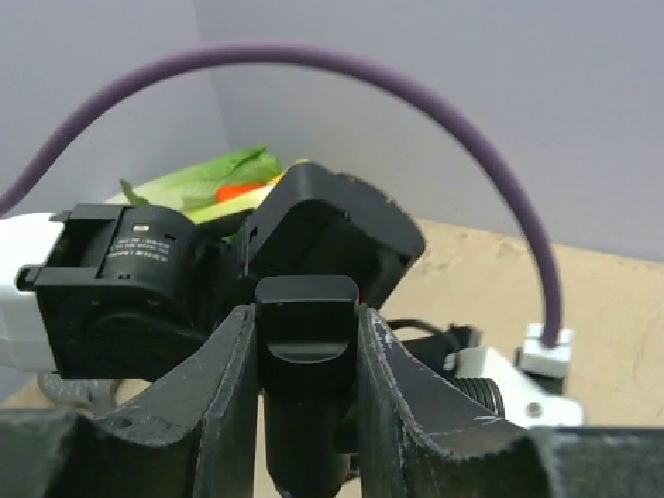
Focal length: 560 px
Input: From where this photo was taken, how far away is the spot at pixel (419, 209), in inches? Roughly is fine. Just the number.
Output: 37
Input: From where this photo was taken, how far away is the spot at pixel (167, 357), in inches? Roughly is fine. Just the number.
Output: 9
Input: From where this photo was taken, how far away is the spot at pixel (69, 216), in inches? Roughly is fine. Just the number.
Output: 10
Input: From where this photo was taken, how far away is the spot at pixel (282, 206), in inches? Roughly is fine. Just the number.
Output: 9
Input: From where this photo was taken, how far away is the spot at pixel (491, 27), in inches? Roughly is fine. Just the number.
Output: 28
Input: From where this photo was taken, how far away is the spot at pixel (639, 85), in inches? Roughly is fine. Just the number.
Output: 26
